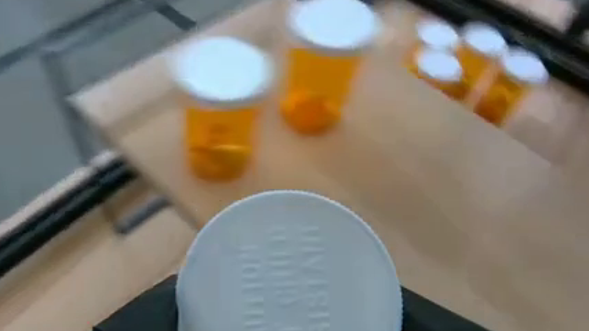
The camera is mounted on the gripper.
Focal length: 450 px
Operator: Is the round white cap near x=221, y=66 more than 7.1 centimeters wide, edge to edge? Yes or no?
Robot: No.
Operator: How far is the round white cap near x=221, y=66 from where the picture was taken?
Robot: About 208 millimeters.
